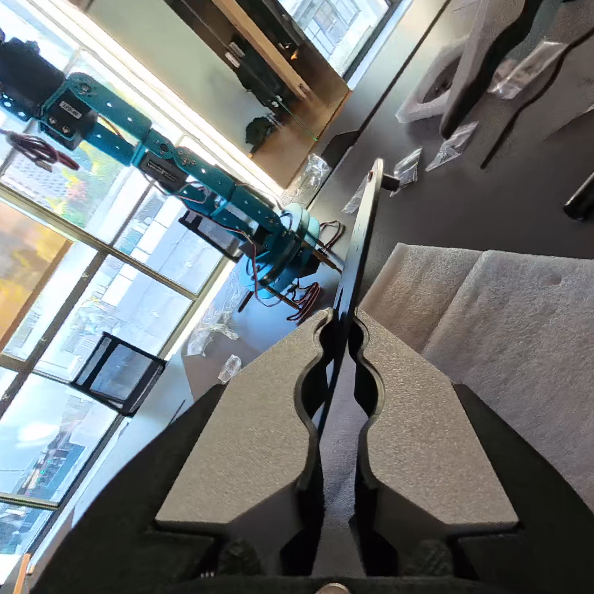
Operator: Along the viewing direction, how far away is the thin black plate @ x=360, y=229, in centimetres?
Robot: Estimated at 16.2 centimetres.
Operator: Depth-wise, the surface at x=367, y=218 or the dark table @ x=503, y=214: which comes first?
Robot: I'd say the surface at x=367, y=218.
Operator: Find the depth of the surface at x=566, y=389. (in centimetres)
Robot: About 18.6 centimetres from the camera.
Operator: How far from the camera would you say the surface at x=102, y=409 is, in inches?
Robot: 146.7 inches, roughly.
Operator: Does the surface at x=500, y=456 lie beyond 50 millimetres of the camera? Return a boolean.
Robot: true
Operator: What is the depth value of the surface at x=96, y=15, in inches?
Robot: 103.3 inches.
